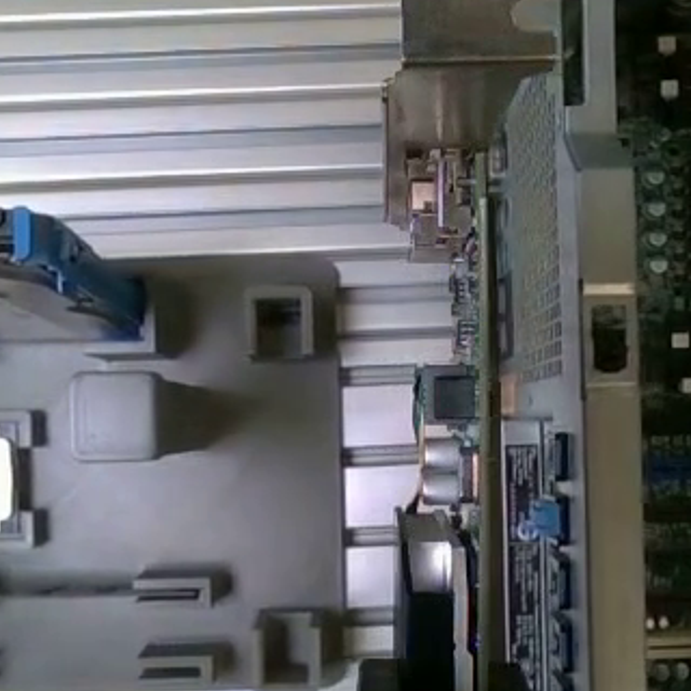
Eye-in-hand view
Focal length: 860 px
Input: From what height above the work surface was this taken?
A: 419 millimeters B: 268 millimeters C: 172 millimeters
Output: A
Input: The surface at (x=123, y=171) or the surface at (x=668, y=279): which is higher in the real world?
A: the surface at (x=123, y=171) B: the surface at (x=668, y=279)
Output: B
